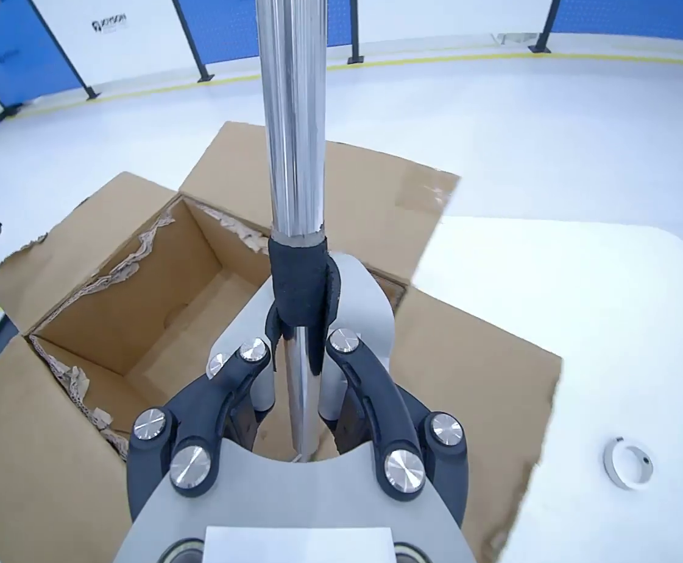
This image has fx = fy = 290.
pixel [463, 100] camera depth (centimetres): 189.2
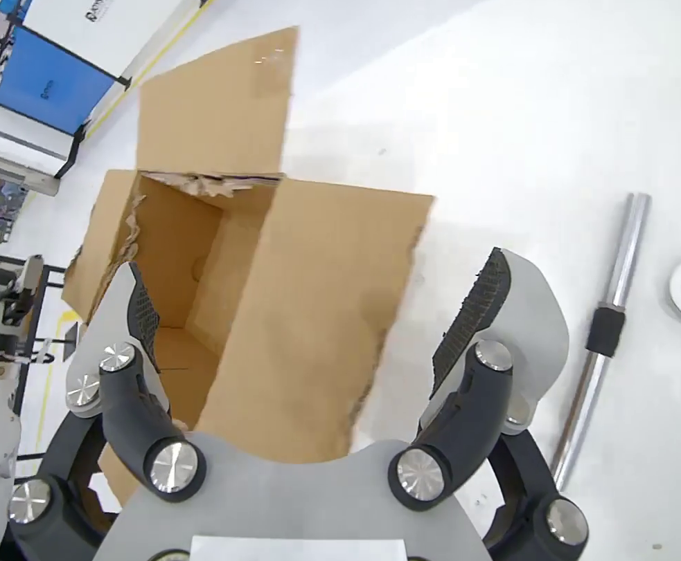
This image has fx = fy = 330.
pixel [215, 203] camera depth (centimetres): 48.2
